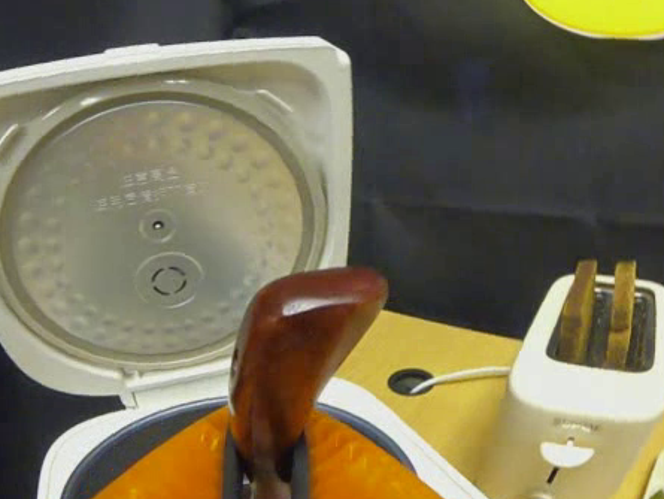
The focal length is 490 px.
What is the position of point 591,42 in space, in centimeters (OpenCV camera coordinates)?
(37.3, -30.4, 53.6)

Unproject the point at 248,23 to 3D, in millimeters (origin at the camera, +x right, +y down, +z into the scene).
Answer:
(-149, -487, 812)

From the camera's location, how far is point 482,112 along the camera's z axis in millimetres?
665

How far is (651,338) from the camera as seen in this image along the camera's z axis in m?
0.318

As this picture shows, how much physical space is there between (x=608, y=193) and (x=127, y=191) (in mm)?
624

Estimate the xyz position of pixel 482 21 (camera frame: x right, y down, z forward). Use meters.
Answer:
(0.234, -0.366, 0.607)

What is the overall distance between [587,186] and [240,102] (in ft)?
1.855

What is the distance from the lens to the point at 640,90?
521 mm

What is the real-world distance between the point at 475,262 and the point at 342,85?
1.847 ft

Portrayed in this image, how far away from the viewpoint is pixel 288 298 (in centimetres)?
9.2

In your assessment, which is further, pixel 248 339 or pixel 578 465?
pixel 578 465

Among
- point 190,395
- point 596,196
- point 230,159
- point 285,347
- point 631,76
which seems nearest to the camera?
point 285,347

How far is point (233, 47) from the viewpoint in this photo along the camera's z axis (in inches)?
8.58

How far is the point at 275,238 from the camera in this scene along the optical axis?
289 millimetres

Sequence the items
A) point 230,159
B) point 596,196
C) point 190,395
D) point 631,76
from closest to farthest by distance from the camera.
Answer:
1. point 230,159
2. point 190,395
3. point 631,76
4. point 596,196

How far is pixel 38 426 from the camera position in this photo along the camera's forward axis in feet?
2.683

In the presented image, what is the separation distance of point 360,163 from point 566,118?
350mm

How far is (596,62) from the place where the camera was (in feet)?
1.782

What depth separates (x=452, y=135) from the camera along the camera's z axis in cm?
70.0

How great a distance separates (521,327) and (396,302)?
0.230 meters

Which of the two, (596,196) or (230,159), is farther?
(596,196)

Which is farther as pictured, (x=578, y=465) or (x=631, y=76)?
(x=631, y=76)

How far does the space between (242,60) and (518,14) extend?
549 millimetres
